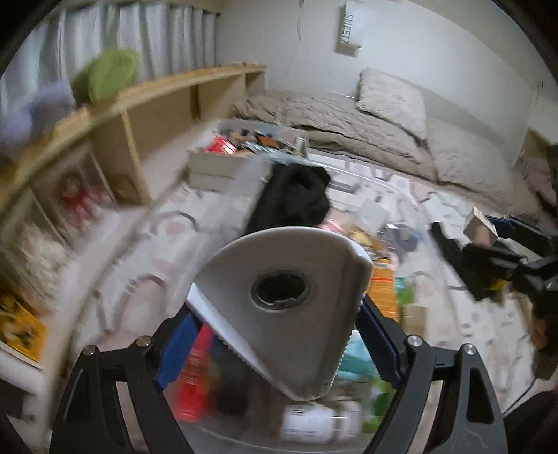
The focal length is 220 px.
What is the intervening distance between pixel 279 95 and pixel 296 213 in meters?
0.979

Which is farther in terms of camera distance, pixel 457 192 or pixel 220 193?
pixel 457 192

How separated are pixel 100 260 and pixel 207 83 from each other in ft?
3.003

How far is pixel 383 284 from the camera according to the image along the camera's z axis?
0.214 metres

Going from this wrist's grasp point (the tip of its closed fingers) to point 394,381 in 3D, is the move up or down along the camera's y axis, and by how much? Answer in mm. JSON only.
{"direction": "down", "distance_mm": 19}

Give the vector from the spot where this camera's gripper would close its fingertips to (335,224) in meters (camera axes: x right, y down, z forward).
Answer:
(0.087, -0.058, 0.182)

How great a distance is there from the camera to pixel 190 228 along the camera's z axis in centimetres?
45.3

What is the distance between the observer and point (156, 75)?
1.898 ft

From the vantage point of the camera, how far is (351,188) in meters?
0.341

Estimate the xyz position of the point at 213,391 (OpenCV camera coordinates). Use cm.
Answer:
(-5.6, 13.6, 15.1)

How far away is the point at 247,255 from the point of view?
96 mm

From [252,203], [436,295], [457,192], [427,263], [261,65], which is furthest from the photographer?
[261,65]

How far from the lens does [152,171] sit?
1.877 ft

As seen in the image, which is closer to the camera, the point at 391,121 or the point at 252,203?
the point at 252,203

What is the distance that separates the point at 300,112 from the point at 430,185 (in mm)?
651

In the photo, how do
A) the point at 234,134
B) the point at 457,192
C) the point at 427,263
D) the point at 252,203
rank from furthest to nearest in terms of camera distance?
the point at 457,192 → the point at 234,134 → the point at 427,263 → the point at 252,203

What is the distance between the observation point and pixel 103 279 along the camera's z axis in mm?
319

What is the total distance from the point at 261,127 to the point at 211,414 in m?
0.754

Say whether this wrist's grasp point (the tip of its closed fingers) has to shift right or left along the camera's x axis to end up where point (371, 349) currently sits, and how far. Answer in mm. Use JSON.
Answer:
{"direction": "right", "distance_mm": 45}

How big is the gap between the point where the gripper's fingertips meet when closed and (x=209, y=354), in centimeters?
7.9

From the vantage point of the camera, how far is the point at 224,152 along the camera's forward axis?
0.524m

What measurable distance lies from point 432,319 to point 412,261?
165 mm

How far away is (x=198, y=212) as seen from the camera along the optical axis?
491 millimetres

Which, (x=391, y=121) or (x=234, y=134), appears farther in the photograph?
(x=391, y=121)

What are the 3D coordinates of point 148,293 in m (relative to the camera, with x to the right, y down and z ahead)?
(-0.232, 0.097, 0.328)

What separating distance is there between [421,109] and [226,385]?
128.7 centimetres

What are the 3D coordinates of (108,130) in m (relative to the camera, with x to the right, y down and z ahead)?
(-0.350, -0.228, 0.299)
